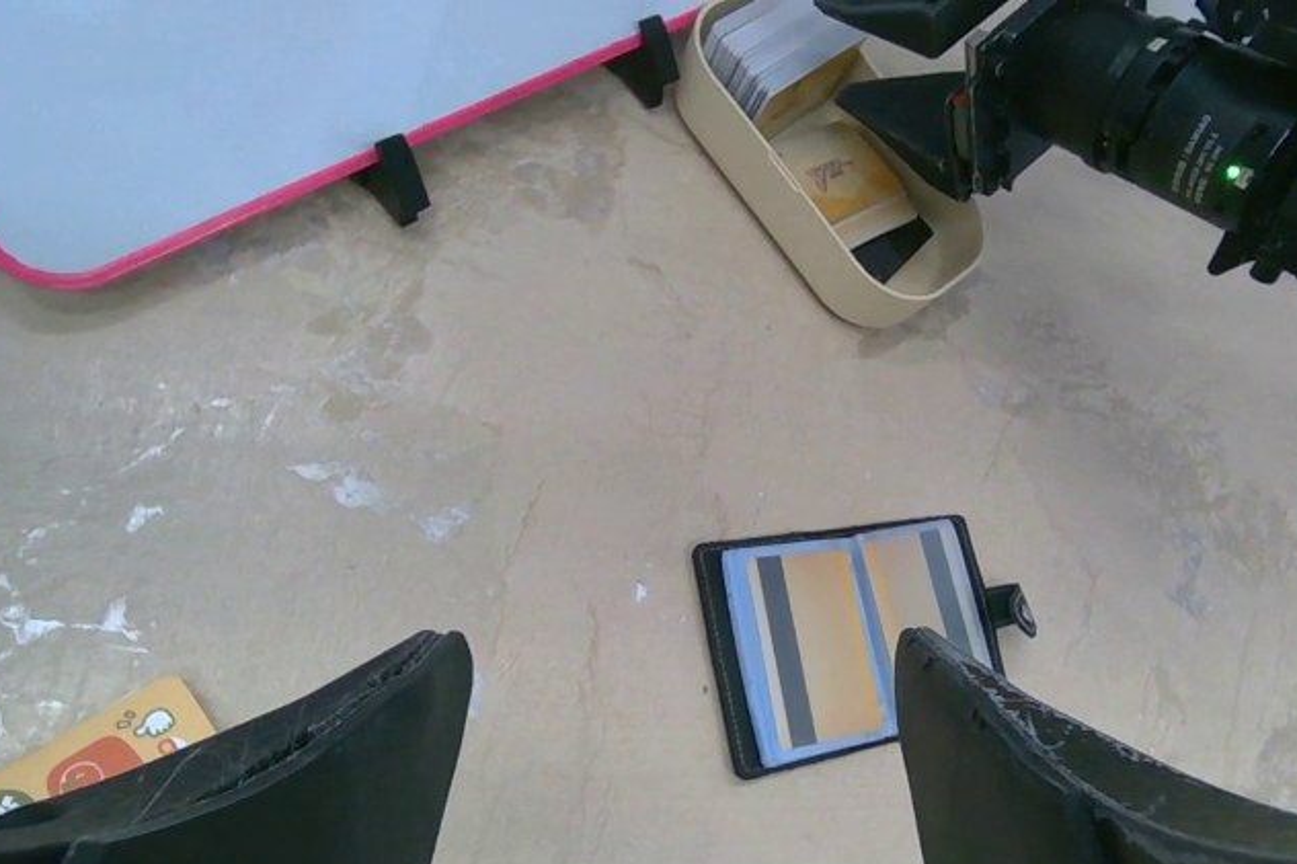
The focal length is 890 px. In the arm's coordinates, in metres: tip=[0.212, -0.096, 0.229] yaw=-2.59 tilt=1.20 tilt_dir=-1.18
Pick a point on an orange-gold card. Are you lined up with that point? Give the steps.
Orange-gold card: at (152, 723)
Going straight down, the gripper lands at: (484, 739)
Gap right in the picture ≈ -0.112 m
Gap up in the picture ≈ 0.001 m
Picture right, in the arm's axes = (cos(yaw), sin(yaw)) = (cos(-2.59), sin(-2.59)) = (-0.852, -0.524)
Picture up, in the arm's axes = (-sin(yaw), cos(yaw)) = (0.524, -0.852)
Move = gap right × picture right + gap up × picture up = -0.112 × (-0.852, -0.524) + 0.001 × (0.524, -0.852) = (0.096, 0.058) m
Goal = tip + move = (0.212, -0.096) + (0.096, 0.058) = (0.308, -0.038) m
Distance to move = √(0.096² + 0.058²) = 0.112 m
Lined up (within 0.02 m)? 0.112 ≥ 0.02, so no
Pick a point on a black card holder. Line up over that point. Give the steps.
Black card holder: at (998, 604)
Going straight down, the gripper lands at: (484, 739)
Gap right in the picture ≈ 0.251 m
Gap up in the picture ≈ 0.074 m
Picture right, in the arm's axes = (cos(yaw), sin(yaw)) = (cos(-2.59), sin(-2.59)) = (-0.852, -0.524)
Picture up, in the arm's axes = (-sin(yaw), cos(yaw)) = (0.524, -0.852)
Move = gap right × picture right + gap up × picture up = 0.251 × (-0.852, -0.524) + 0.074 × (0.524, -0.852) = (-0.175, -0.195) m
Goal = tip + move = (0.212, -0.096) + (-0.175, -0.195) = (0.037, -0.291) m
Distance to move = √((-0.175)² + (-0.195)²) = 0.262 m
Lined up already (within 0.02 m)? 0.262 ≥ 0.02, so no
